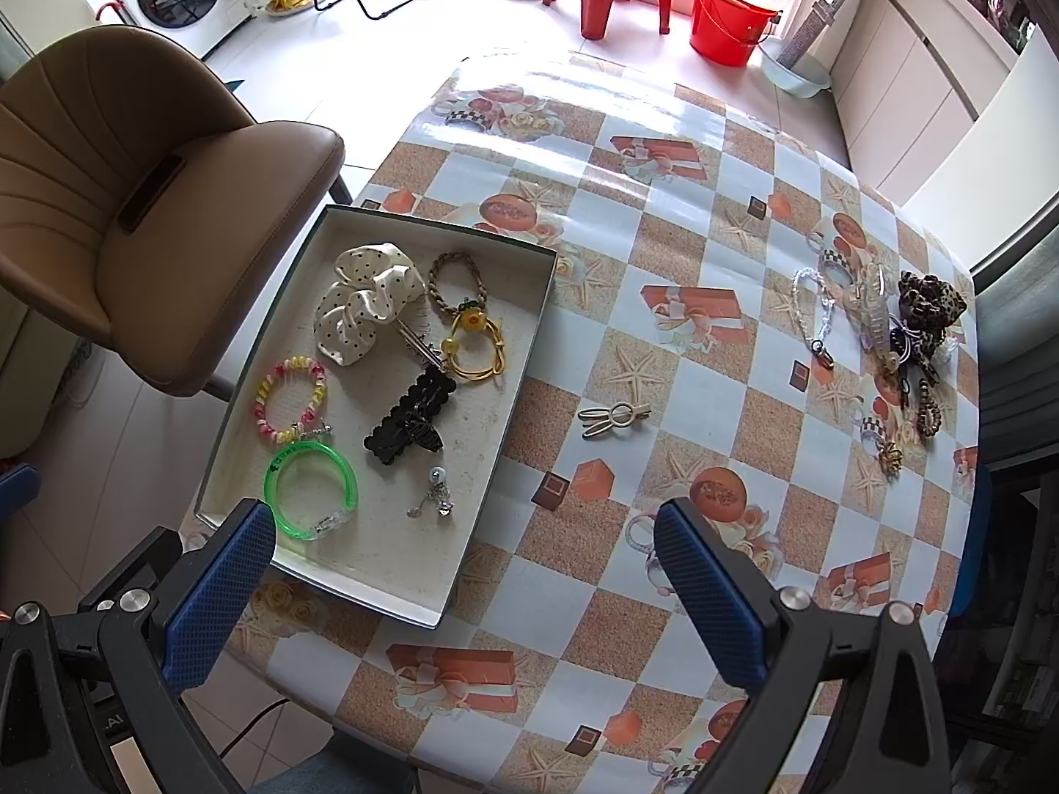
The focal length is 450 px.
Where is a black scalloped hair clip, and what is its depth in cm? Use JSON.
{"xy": [408, 422], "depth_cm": 31.4}
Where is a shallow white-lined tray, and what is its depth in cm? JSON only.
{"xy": [391, 561], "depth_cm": 30.9}
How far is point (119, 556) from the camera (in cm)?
88.4
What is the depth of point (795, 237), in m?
0.353
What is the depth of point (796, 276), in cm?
34.0
